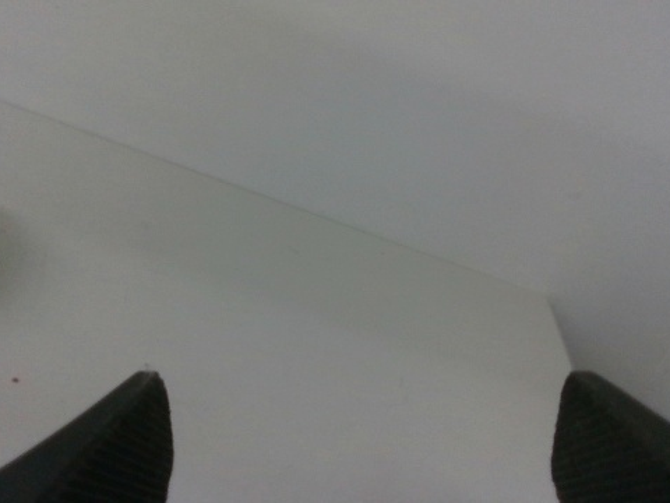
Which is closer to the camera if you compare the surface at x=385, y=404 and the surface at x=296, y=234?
The surface at x=385, y=404 is nearer.
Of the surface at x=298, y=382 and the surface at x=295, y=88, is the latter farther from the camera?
yes
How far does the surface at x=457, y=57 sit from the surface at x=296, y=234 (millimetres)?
It comes to 218 millimetres.
